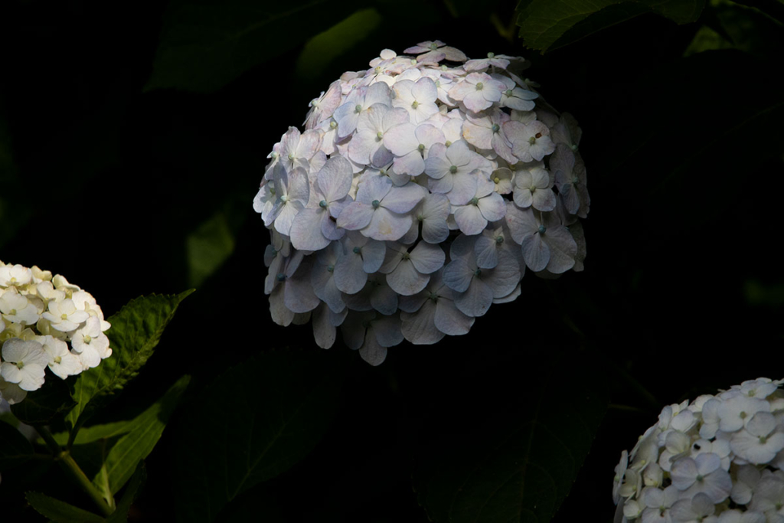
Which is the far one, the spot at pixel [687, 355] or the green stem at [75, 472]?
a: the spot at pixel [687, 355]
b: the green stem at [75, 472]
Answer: a
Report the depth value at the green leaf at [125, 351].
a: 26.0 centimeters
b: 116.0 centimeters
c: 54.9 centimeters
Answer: c
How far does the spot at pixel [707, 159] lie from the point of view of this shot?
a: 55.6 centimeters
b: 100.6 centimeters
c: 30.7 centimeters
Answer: a
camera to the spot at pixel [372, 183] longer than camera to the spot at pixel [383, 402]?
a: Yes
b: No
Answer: b
